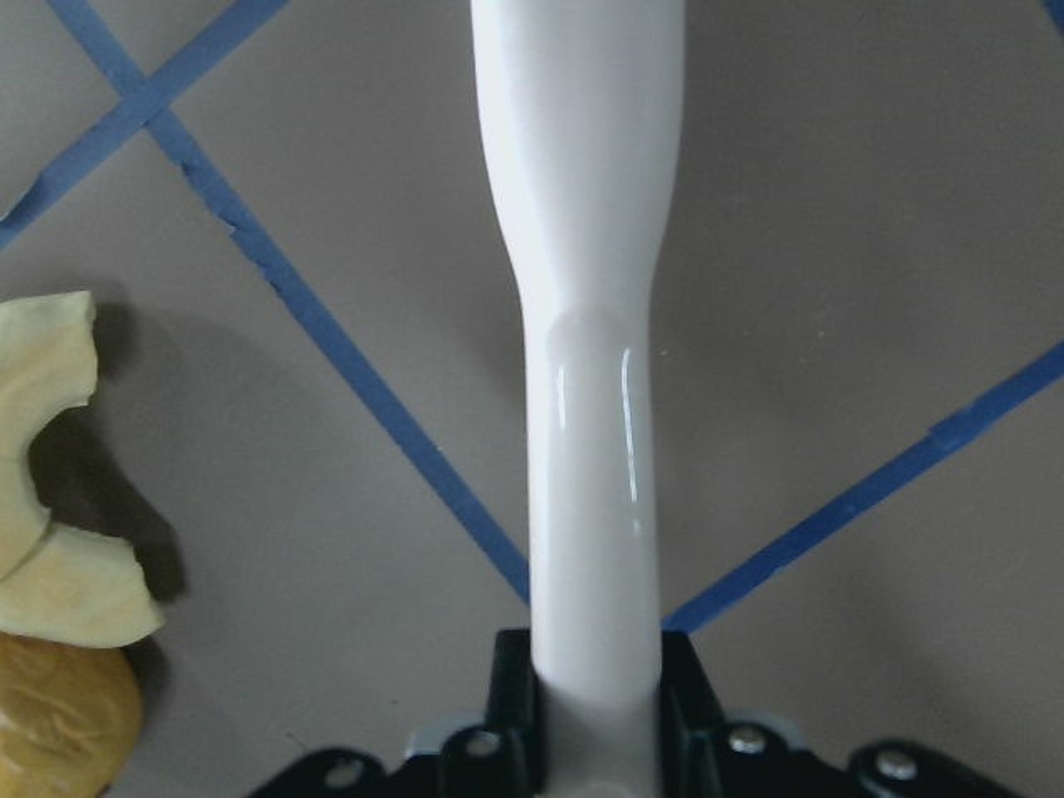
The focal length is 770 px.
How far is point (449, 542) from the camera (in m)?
0.26
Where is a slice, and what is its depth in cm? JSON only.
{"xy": [78, 591], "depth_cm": 23.1}
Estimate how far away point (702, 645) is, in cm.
26.2
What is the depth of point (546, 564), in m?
0.14
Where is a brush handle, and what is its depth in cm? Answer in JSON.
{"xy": [577, 75], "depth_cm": 13.7}
